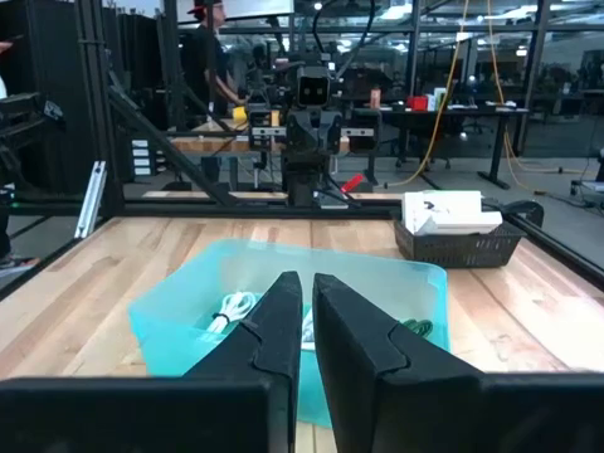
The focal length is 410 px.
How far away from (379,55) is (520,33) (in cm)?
135.6

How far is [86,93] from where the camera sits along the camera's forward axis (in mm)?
694

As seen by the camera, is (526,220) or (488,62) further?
(488,62)

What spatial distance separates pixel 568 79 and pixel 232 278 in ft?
15.983

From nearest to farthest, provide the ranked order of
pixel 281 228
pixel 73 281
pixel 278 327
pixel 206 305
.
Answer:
pixel 278 327
pixel 206 305
pixel 73 281
pixel 281 228

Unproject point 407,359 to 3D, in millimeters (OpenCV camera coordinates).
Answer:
(16, 21, 65)

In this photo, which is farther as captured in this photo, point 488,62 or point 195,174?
point 488,62

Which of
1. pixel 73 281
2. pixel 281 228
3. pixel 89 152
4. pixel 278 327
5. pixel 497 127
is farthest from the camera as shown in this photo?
pixel 497 127

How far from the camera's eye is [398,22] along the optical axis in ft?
13.355

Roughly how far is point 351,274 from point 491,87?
14.240 feet

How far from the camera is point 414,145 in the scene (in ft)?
14.506

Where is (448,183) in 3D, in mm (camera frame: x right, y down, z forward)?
(1349, -402, 3895)

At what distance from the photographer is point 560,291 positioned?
52.0cm

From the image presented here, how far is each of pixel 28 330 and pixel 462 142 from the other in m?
4.546

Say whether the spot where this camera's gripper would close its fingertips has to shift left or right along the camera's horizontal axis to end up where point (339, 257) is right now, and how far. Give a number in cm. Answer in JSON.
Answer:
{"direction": "right", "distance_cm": 3.7}

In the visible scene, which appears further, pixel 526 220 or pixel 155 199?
pixel 155 199

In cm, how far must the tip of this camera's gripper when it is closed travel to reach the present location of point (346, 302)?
2.4

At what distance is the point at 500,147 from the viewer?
13.585 ft

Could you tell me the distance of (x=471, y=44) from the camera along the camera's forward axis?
4064mm

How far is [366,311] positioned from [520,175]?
4762 mm

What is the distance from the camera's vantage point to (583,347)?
0.413 metres

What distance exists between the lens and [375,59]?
13.799 feet

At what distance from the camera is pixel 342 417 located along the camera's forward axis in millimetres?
82

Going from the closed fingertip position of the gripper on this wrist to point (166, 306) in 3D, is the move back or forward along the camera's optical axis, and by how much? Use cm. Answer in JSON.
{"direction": "forward", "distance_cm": 27.4}

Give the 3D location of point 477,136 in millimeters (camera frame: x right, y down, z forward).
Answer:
(1810, -932, 4364)

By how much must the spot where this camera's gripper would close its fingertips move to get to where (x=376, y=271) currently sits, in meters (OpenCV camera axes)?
(0.076, 0.030, 0.334)

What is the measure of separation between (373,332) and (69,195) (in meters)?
0.868
